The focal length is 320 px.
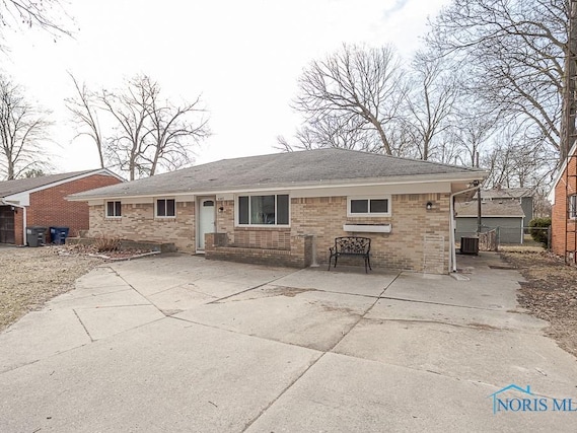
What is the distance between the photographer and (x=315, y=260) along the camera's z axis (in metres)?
9.90

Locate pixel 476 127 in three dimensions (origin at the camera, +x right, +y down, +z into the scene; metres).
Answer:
(10.49, -5.01, 18.18)

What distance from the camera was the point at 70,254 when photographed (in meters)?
12.3

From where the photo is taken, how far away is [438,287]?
7064 millimetres

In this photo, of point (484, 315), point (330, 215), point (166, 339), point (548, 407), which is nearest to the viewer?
point (548, 407)

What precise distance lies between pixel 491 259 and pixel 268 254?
914 centimetres

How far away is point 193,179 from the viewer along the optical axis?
43.2ft

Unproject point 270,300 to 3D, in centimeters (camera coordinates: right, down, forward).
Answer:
(-35, 159, 597)

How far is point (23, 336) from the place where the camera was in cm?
422

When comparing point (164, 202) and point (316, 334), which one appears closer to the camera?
point (316, 334)

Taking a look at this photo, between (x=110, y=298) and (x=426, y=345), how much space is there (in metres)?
5.66

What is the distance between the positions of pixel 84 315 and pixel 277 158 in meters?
10.7

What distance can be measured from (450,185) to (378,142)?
63.1 ft

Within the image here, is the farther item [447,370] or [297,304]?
[297,304]

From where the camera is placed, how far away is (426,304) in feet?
18.8

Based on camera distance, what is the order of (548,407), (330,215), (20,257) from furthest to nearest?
1. (20,257)
2. (330,215)
3. (548,407)

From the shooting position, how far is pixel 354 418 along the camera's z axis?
2.49 metres

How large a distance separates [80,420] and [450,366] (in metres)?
3.47

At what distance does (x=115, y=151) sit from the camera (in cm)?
2878

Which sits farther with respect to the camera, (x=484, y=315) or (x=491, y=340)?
(x=484, y=315)

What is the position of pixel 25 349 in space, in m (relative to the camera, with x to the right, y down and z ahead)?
(-3.25, 1.64, 3.78)

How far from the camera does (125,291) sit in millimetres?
6670

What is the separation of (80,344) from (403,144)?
90.1 ft
